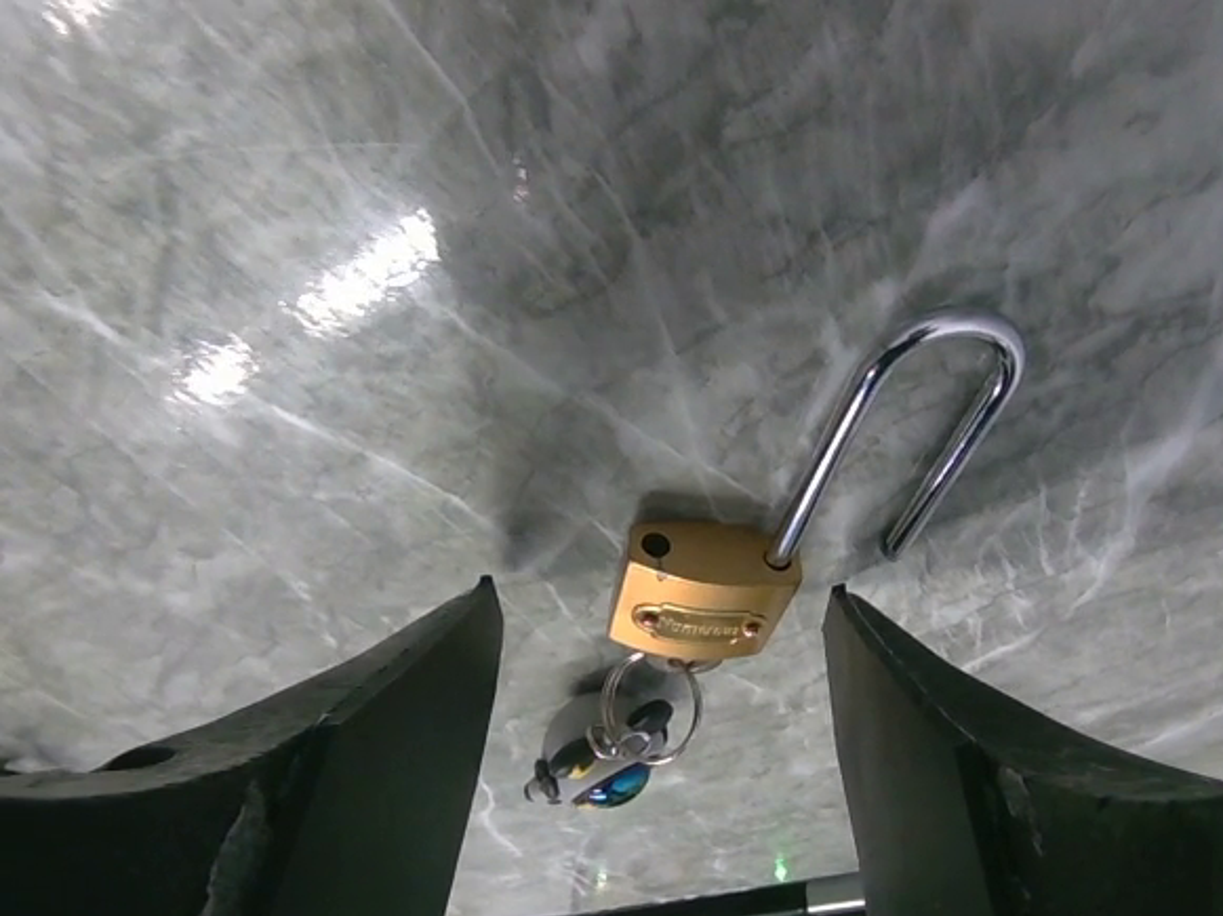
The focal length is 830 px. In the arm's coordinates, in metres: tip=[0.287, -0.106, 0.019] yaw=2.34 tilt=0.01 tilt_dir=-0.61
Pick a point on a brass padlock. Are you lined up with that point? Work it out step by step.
Brass padlock: at (704, 594)
Spot straight below the gripper: (659, 603)
Error right in the picture ≈ 0.008 m
Error up in the picture ≈ 0.011 m
Picture right, in the arm's axes = (cos(yaw), sin(yaw)) = (cos(2.34), sin(2.34)) = (-0.696, 0.718)
Picture up, in the arm's axes = (-sin(yaw), cos(yaw)) = (-0.718, -0.696)
Move = error right * picture right + error up * picture up = 0.008 * (-0.696, 0.718) + 0.011 * (-0.718, -0.696) = (-0.013, -0.002) m
New position = tip + move = (0.287, -0.106) + (-0.013, -0.002) = (0.274, -0.108) m
Length of the move = sqrt((-0.013)^2 + (-0.002)^2) = 0.013 m
Lined up (within 0.02 m)? 0.013 < 0.02, so yes
